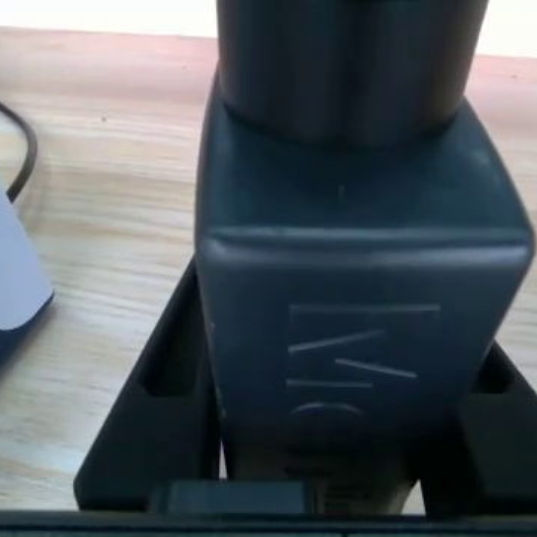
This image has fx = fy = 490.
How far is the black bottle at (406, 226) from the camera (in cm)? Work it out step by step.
Physical size ≈ 3.7 cm
Edges: (196, 226), (530, 226)
Apparent size = 530 - 196 = 334 px
Depth = focal length * physical size / apparent size = 490 * 3.7 / 334 = 5.4 cm
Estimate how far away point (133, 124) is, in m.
0.298
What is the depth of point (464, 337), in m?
0.061
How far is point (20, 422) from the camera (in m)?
0.154
